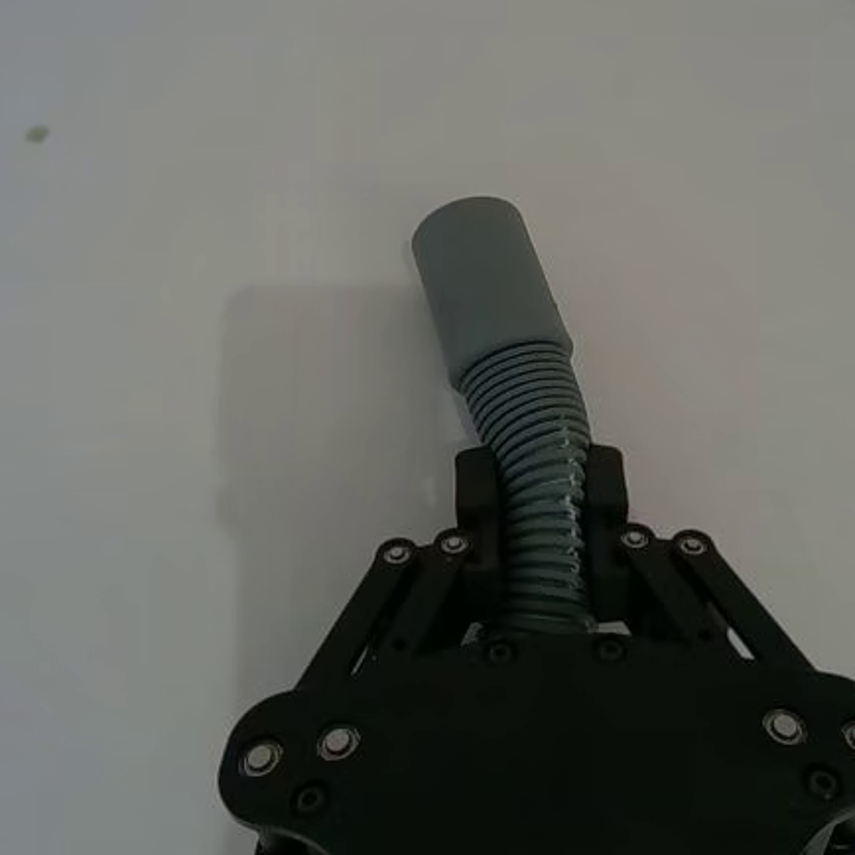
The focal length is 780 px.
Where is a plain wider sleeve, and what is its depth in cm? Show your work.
Position in the image: (485, 272)
Edge pixels: (428, 303), (540, 270)
Apparent size = √((540 - 428)² + (303 - 270)²) = 117 px
Real size ≈ 2.7 cm
Depth = focal length · real size / apparent size = 780 · 2.7 / 117 = 18.0 cm
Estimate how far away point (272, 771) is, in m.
0.104
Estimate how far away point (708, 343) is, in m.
0.220
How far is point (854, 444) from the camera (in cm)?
21.4
